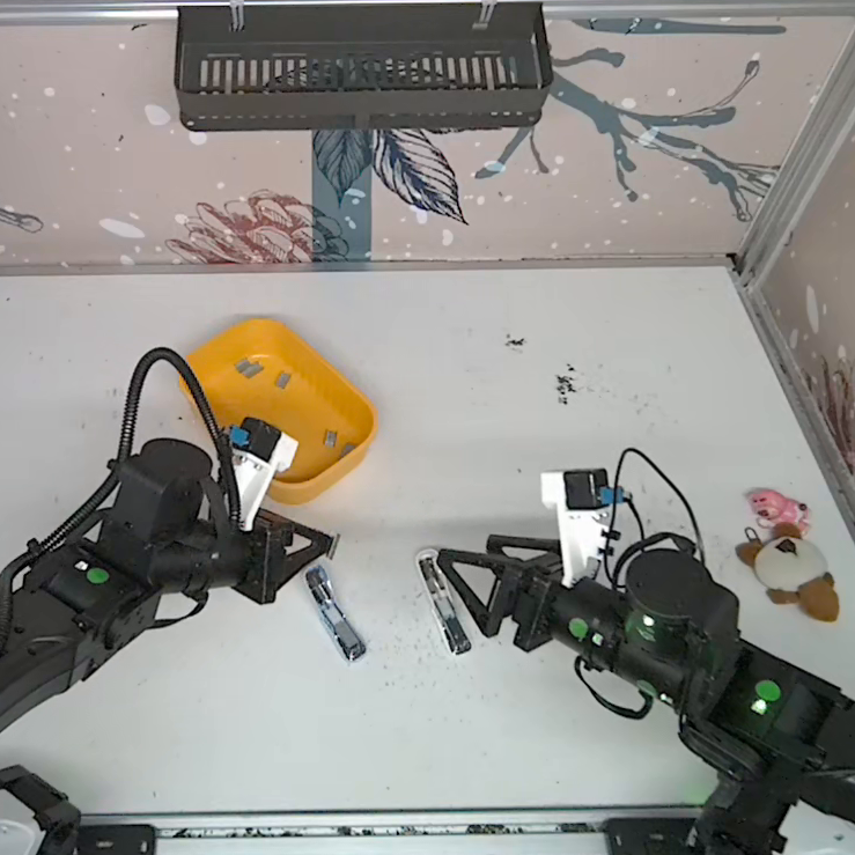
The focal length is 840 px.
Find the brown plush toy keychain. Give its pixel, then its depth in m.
(775, 551), 0.916 m
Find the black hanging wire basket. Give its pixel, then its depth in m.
(309, 69), 1.074 m
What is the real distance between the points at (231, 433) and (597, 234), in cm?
74.4
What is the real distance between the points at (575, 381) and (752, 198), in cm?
38.7
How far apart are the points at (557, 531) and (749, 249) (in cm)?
77.5
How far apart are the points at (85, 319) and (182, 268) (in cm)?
17.2
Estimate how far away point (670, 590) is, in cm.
57.5
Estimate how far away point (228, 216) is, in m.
1.219
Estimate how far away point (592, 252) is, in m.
1.267
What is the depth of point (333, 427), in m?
1.056
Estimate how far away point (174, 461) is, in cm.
64.6
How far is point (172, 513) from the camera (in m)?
0.638
